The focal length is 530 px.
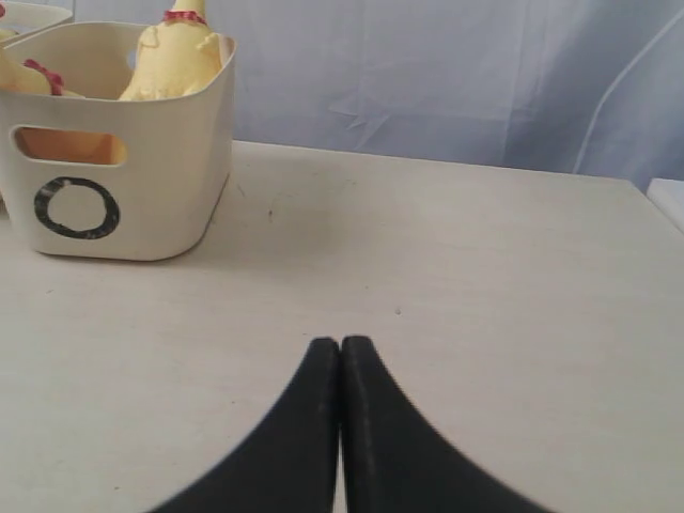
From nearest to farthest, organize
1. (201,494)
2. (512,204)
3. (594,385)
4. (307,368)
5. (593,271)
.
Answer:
(201,494)
(307,368)
(594,385)
(593,271)
(512,204)

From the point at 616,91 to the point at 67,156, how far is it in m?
0.711

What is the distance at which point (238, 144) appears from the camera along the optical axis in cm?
68.8

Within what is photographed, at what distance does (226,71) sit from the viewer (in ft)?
1.573

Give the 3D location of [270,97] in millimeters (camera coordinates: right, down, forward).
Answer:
(-106, -208, 806)

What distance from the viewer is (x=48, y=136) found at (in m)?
0.390

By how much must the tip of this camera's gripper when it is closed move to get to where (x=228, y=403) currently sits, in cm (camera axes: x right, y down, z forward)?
(-7.3, 7.4, 21.7)

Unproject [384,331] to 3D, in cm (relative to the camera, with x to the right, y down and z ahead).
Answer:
(3.4, 7.6, 40.6)

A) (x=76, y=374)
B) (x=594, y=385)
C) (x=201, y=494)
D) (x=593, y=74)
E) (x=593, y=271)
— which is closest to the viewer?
(x=201, y=494)

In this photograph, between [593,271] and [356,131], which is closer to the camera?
[593,271]

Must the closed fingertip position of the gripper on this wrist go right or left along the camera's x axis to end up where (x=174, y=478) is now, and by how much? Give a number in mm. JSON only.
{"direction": "left", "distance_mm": 92}

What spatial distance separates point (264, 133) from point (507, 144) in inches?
14.91

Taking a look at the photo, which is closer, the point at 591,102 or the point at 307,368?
the point at 307,368

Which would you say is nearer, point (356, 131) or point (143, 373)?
point (143, 373)

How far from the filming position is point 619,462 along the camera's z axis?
327mm

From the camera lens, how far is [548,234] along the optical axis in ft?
1.831

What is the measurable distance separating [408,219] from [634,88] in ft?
1.433

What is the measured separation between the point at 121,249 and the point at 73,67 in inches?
9.23

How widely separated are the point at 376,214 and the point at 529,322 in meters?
0.198

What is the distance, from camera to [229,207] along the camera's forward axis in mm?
545

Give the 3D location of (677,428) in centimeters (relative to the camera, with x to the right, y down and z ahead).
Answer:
(22.4, 12.9, 35.3)

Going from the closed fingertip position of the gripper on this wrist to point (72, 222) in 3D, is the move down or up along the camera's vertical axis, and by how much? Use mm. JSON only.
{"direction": "up", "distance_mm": 42}

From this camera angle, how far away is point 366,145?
83.4 centimetres

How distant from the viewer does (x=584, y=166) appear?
2.693 ft

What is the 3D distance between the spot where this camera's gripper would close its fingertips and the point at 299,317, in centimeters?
29.5

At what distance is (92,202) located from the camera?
1.350ft

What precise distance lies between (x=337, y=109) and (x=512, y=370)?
528 mm
